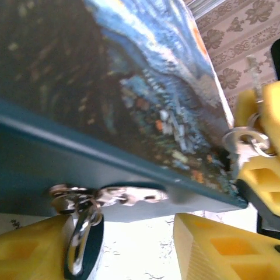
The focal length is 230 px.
### Shift the hand to face the half-hidden key located at (244, 153): how much over and up or down? Measure in centimetres. Round it. Format: JSON Positive means right and down.
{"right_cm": 4, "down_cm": -3}

### How far left/right, up/down and in/out from the fingertips is the shiny metal hasp located at (123, 195)? Measure in centimetres. Round it. Format: JSON Use signs: + is right and down and forward.
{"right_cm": 0, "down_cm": -3, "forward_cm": -1}

